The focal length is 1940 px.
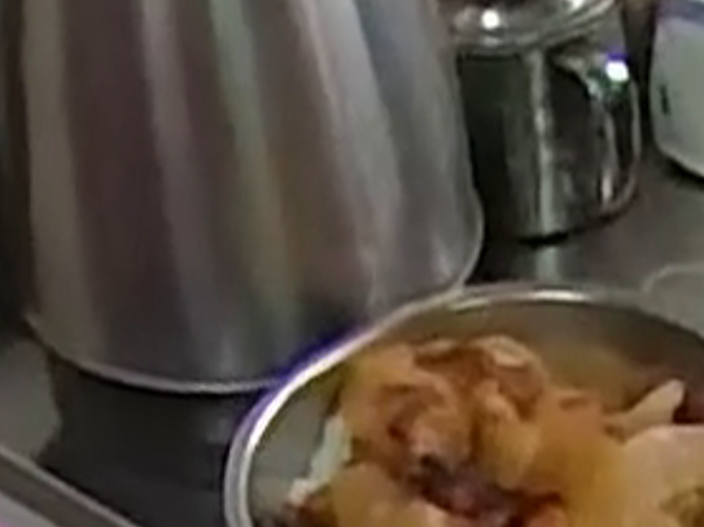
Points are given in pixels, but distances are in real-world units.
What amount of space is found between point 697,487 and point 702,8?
251 millimetres

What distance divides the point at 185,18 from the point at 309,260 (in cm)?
8.8

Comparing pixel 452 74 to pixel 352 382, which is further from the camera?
pixel 452 74

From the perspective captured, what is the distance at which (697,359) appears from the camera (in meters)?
0.570

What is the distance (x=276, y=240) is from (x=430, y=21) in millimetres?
101

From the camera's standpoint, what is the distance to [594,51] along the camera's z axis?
673 millimetres

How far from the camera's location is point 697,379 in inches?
22.02

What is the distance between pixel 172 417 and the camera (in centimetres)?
64.2

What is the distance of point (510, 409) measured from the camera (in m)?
0.563

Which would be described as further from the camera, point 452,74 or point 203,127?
point 452,74

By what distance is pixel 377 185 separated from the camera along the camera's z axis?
2.019ft

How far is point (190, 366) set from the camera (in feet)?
2.079

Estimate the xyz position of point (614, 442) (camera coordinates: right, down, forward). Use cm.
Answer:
(7.2, 4.9, 53.1)

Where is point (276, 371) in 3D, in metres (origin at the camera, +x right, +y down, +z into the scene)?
(-0.024, 0.034, 0.620)

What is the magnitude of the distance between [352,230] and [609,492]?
0.460 ft

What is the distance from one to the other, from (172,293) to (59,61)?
3.54 inches

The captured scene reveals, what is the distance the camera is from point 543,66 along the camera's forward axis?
0.689 meters

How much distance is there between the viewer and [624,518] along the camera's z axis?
1.682ft

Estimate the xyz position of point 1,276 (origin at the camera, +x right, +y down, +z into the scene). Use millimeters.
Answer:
(-115, 4, 644)

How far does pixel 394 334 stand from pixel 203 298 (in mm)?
68
